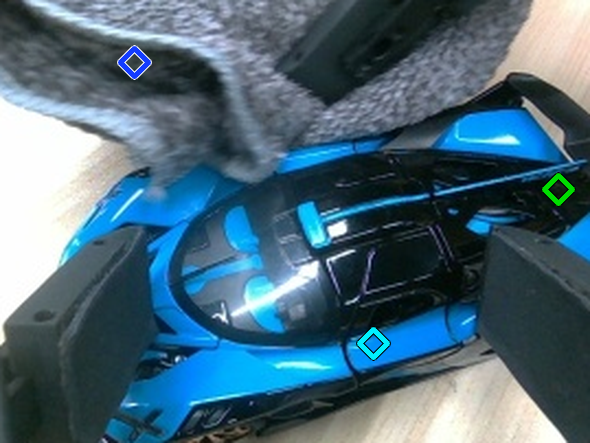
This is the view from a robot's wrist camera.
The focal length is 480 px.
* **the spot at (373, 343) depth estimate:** 4.0 inches
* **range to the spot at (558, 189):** 4.9 inches
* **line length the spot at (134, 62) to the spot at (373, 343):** 3.2 inches
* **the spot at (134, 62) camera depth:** 4.1 inches
